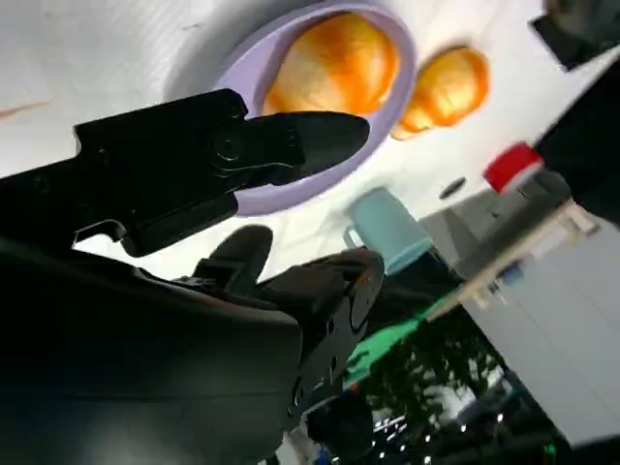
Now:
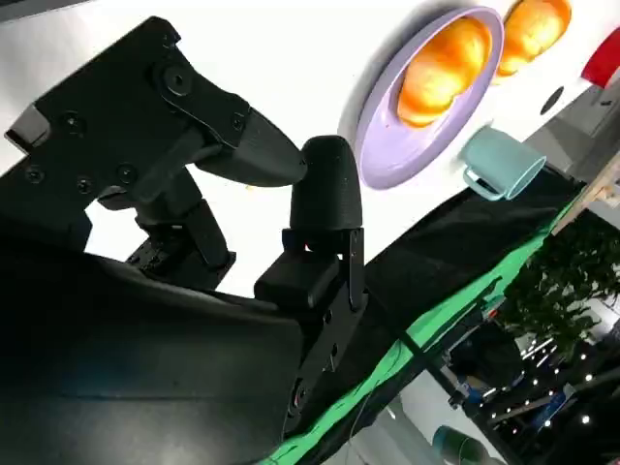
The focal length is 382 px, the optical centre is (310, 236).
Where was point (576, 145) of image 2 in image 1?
[465, 244]
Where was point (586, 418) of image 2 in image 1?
out of view
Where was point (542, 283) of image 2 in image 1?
[409, 362]
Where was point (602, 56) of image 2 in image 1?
[503, 164]
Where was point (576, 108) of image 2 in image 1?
[473, 211]
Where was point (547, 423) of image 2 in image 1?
out of view
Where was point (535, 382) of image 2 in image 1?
[381, 455]
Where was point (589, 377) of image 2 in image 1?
[428, 459]
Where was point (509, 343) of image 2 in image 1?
[365, 414]
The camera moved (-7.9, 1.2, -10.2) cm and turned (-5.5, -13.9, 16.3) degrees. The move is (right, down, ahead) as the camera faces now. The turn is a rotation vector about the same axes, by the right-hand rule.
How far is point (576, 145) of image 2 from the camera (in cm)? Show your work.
Match in image 1: (465, 244)
Lens distortion: small
Corrected for the turn = (465, 244) rotated by (5.5, 13.9, -16.3) degrees = (578, 141)
Shift in y = 141 − 145 = -4 px, too small to triangulate
Estimated depth ≈ 186.4 cm
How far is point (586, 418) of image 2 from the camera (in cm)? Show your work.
Match in image 1: out of view, so can't triangulate
Estimated depth ≈ 450.3 cm
